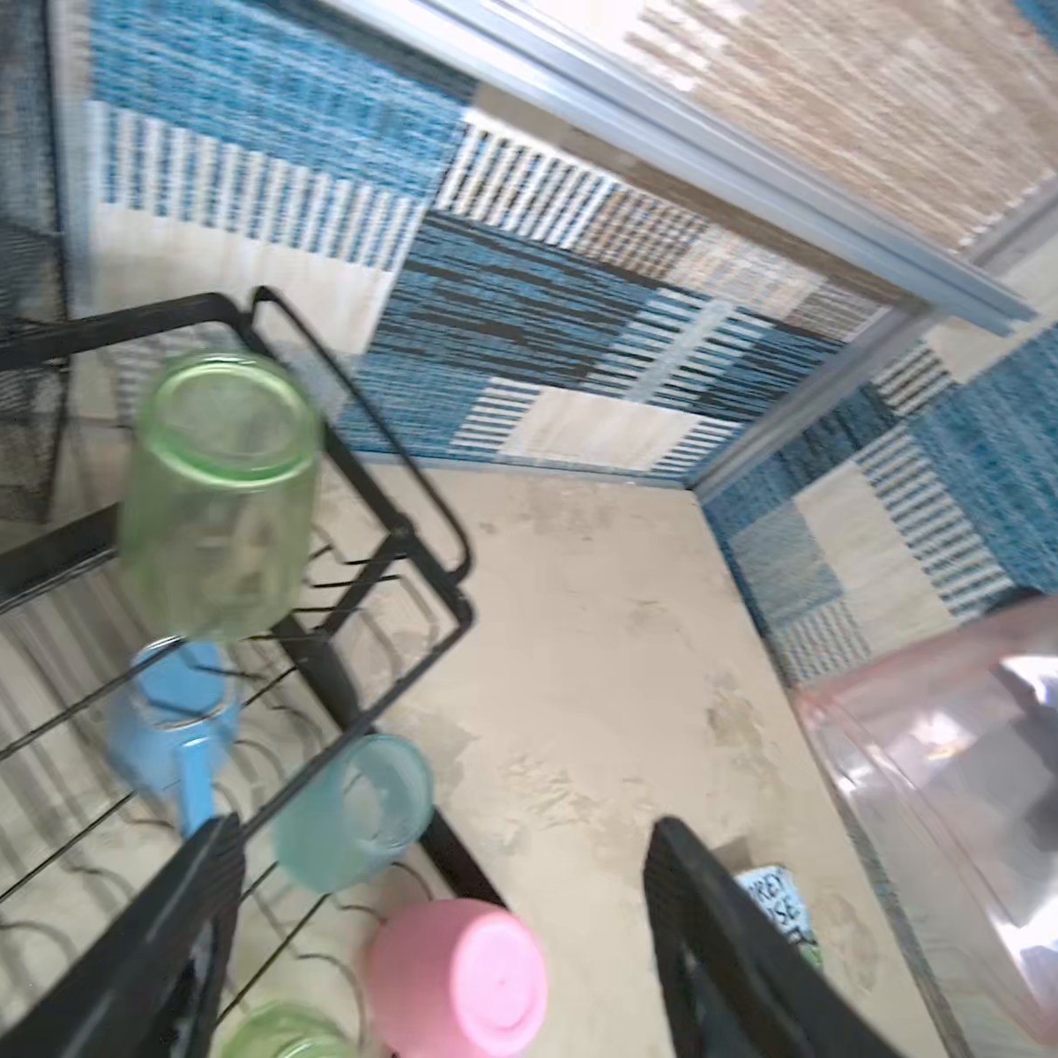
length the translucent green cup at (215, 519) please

approximately 11.4 cm

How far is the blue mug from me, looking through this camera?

approximately 30.1 cm

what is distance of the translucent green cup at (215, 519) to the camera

approximately 21.2 cm

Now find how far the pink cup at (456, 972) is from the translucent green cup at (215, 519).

approximately 25.3 cm

